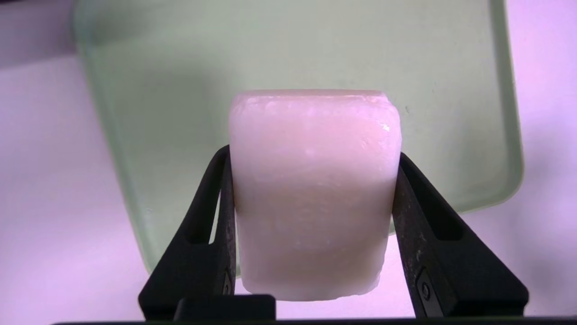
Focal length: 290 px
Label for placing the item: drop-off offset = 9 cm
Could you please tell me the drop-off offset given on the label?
The drop-off offset given on the label is 9 cm.
Straight-line distance, the white soap block at column 310, row 189 to the spot at column 44, row 266?
28.1 cm.
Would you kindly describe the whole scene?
A gripper with two black fingers is holding a pale, whitish block-like object with rounded edges. Behind it, out of focus, is a flat, pale green tray-like item with rounded corners on a light surface with a pinkish-purple tint.
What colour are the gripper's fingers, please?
The gripper's fingers are black.
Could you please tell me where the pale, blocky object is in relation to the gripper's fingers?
The pale, blocky object is between the gripper's two fingers.
